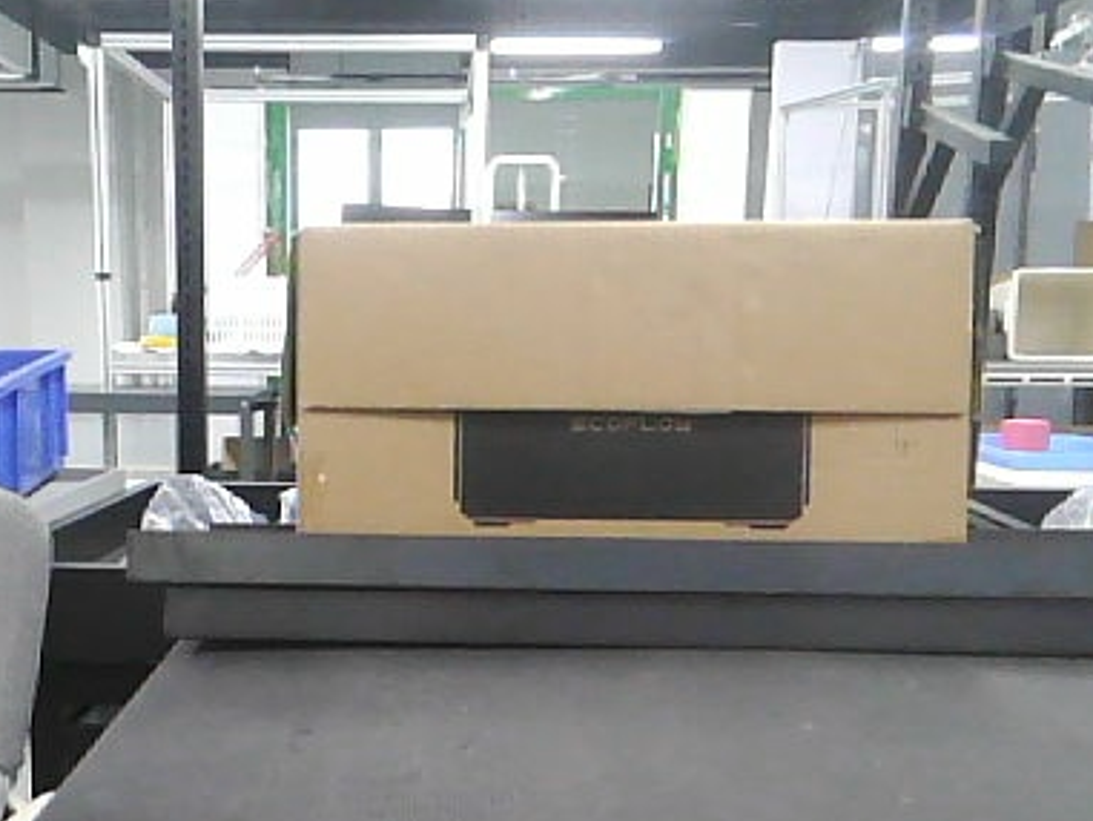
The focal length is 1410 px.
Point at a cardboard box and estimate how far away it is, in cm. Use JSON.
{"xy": [503, 380], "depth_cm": 95.5}
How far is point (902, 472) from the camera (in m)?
0.953
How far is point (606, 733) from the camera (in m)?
0.791
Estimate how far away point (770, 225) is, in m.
0.963
